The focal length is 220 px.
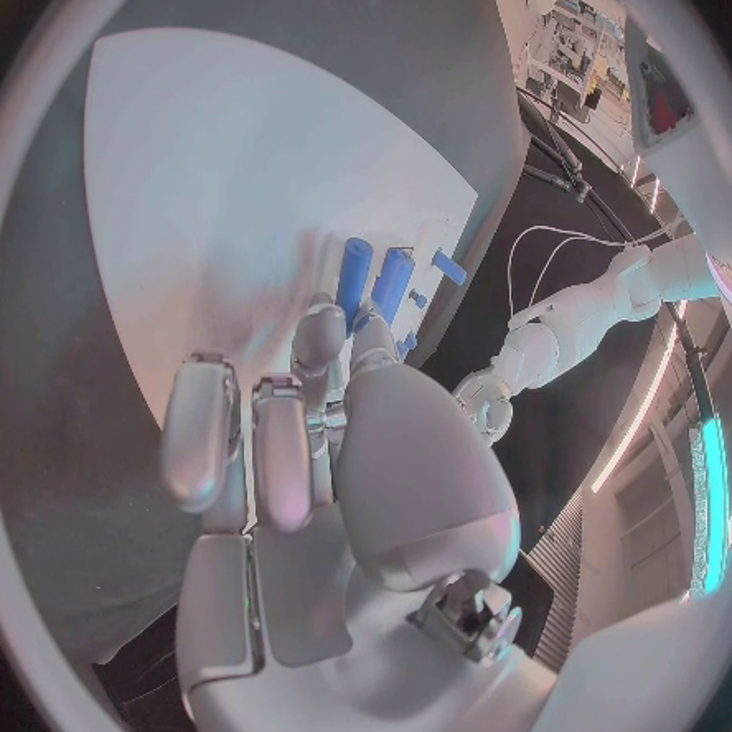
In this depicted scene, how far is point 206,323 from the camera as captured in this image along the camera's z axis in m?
0.087

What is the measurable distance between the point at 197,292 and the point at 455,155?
239 mm

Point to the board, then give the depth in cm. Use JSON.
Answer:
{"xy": [229, 188], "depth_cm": 6.6}

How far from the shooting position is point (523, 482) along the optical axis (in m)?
0.794

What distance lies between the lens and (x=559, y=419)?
727mm

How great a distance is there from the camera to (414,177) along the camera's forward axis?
0.490 ft

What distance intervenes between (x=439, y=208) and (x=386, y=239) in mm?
92

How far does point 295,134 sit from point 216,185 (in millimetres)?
38

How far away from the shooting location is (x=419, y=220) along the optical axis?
0.189 meters

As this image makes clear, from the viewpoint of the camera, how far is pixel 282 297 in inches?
4.63

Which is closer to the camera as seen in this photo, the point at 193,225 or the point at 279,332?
the point at 193,225

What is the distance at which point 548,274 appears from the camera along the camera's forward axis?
52.0 cm

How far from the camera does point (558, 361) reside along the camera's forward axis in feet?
1.019

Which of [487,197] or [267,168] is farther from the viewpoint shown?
[487,197]

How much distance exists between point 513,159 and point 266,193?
53.7 cm

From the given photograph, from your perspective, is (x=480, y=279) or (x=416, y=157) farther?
(x=480, y=279)

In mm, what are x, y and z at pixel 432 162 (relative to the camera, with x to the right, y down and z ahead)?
(57, -140, 155)

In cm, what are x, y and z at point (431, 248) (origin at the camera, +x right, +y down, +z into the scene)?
(7.7, -11.2, 24.3)
